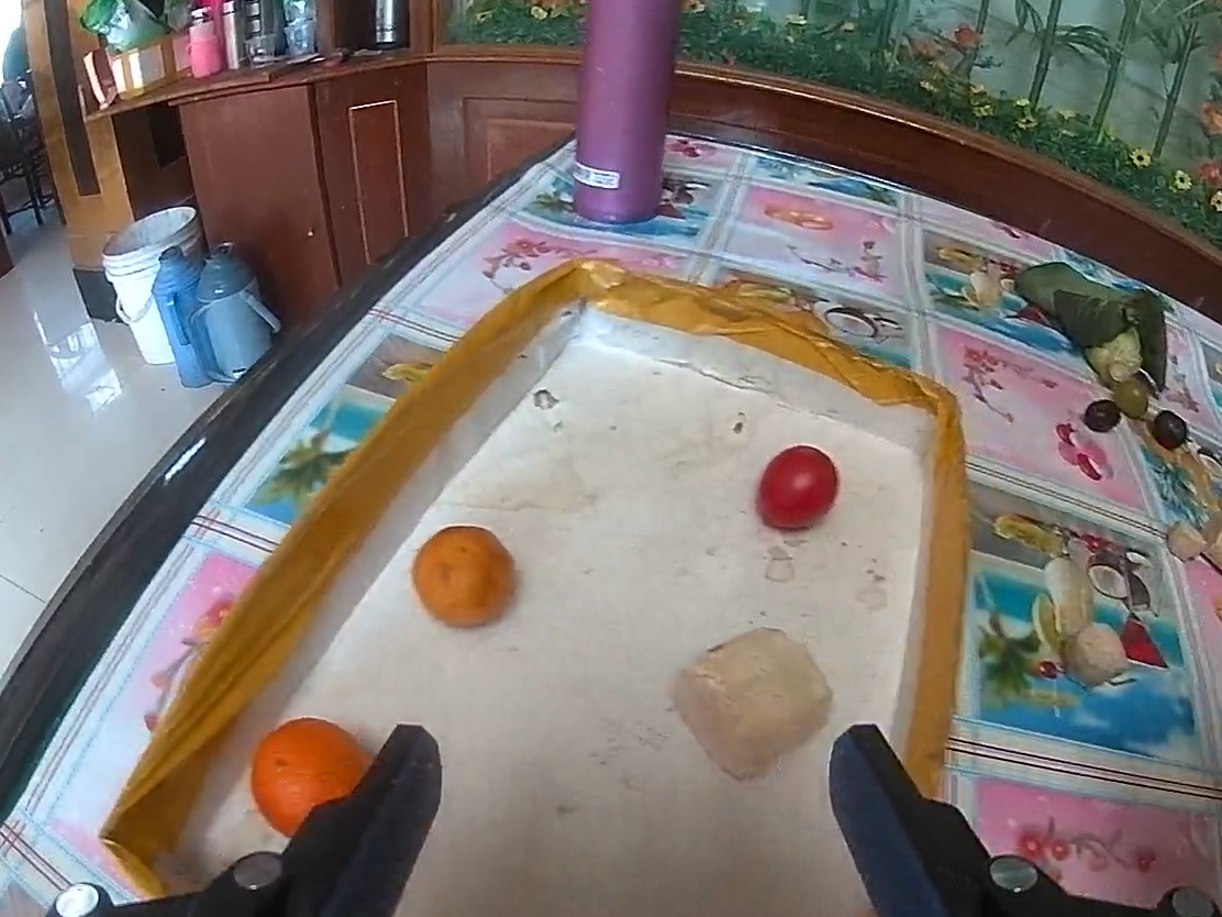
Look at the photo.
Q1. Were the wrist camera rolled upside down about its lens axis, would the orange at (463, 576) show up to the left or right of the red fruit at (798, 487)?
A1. right

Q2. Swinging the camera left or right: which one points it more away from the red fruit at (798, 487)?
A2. left

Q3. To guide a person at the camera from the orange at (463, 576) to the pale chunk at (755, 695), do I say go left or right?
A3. right

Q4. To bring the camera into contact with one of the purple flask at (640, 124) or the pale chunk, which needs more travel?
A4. the purple flask

